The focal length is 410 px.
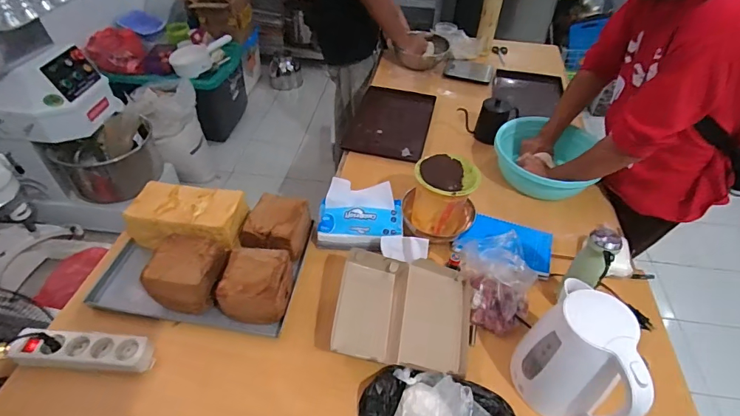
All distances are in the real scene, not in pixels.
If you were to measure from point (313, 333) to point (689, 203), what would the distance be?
0.861 m

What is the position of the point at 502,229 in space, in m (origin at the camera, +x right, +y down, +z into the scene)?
(0.297, 0.047, 0.929)

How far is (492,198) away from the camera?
42.77 inches

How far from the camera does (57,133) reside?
1413 millimetres

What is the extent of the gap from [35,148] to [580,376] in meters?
1.721

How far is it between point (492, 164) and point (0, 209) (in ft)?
4.639

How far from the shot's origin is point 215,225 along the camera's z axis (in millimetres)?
847

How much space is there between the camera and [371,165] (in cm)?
113.0

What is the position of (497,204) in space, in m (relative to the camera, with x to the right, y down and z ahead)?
(0.330, -0.009, 1.073)

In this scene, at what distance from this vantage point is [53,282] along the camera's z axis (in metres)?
1.384

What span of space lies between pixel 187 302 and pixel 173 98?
1.460 m

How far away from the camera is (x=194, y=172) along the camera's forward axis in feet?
6.691

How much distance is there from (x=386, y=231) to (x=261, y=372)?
0.370 m

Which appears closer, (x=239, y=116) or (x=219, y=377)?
(x=219, y=377)

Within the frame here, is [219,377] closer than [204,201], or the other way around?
[219,377]

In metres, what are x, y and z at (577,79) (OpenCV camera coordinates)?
(0.521, -0.323, 1.038)

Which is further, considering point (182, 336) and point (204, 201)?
point (204, 201)

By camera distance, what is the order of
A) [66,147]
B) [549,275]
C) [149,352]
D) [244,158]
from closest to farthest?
[149,352] < [549,275] < [66,147] < [244,158]

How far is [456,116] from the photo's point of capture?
1.295 meters

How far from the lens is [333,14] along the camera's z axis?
154.2 cm

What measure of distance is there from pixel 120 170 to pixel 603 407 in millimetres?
1654

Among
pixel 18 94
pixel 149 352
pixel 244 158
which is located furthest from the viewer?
pixel 244 158

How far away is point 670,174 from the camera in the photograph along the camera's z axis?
0.904m
